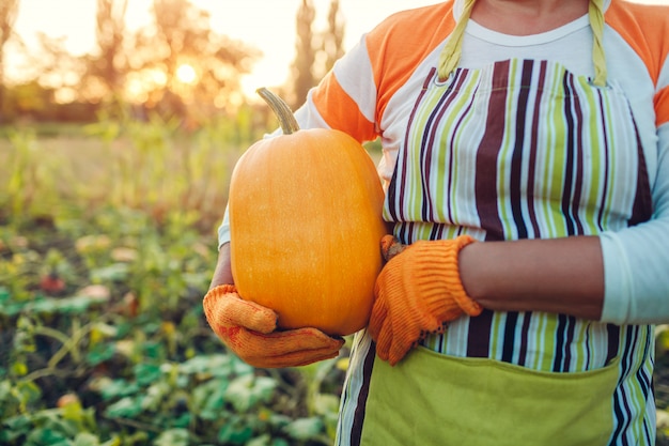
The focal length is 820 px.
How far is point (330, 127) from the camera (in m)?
1.20
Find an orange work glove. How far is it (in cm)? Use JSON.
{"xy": [263, 333], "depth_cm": 106.6}
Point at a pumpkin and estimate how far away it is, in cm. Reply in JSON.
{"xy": [307, 226], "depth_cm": 107.9}
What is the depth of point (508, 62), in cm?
98.2
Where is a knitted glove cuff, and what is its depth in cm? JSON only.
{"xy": [447, 273], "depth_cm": 94.6}
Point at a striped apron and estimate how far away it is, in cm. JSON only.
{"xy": [498, 195], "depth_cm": 96.4}
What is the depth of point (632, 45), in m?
0.97
